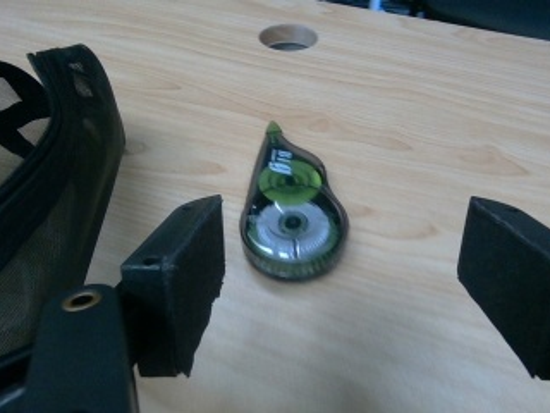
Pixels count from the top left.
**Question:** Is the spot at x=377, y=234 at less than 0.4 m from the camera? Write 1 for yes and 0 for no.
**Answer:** 1

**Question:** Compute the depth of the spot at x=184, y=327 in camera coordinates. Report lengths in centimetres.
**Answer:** Somewhere near 8 cm.

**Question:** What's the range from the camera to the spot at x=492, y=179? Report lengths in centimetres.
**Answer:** Maybe 20 cm.

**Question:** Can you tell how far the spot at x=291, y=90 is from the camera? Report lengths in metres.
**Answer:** I'd say 0.26 m.

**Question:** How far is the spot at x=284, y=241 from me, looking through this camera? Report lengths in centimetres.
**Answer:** Depth: 16 cm.

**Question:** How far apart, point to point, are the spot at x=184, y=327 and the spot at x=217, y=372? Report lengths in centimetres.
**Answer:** I'd say 8 cm.

